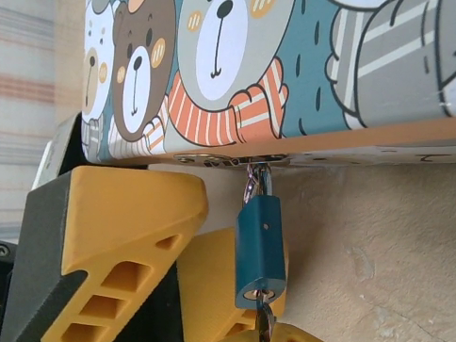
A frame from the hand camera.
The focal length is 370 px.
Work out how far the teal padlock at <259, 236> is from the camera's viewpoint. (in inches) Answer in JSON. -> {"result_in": 3.7}
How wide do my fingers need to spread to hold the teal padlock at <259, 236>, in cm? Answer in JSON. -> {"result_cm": 1.3}
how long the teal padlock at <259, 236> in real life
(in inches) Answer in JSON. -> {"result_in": 1.0}
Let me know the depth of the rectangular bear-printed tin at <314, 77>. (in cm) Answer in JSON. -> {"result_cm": 5.7}
